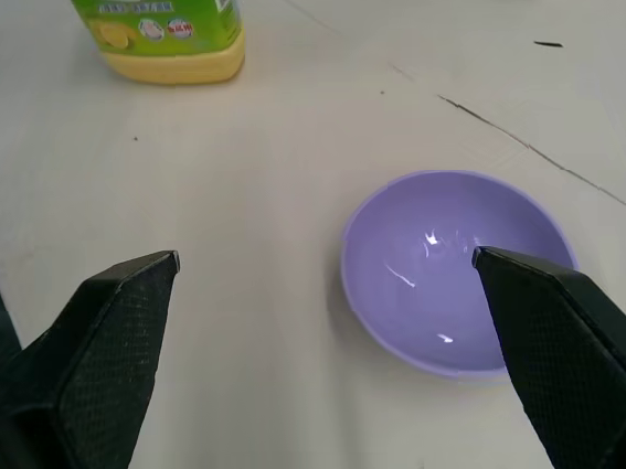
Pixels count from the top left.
In this picture, how far from the camera is the spot at (x=107, y=65), in cm? Digits only.
Answer: 44.3
What depth would a depth sensor at the camera report for the spot at (x=297, y=42), in cm? Digits only.
Answer: 43.4
Estimate how far from the lens the spot at (x=33, y=237) is. In cm, please. Digits only.
Answer: 34.6
Please determine how far apart the spot at (x=490, y=195) and the spot at (x=568, y=425) are. In cm, please. Digits only.
Answer: 22.6
